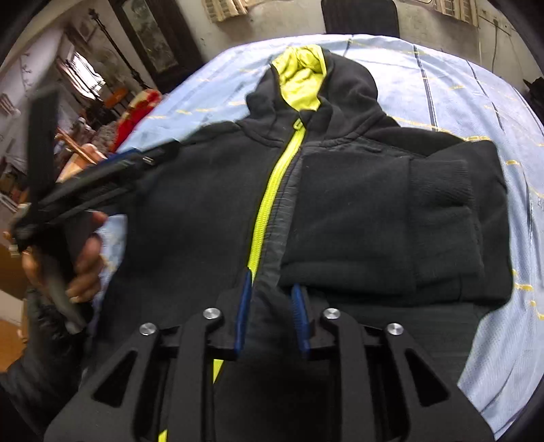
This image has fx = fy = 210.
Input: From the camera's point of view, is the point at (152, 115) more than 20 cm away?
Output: Yes
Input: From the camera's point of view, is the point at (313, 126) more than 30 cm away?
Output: No
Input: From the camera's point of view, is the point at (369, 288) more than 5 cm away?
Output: Yes
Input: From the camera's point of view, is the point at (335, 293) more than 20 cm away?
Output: No
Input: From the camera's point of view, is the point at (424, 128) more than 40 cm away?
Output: No
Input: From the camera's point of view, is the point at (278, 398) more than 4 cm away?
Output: Yes
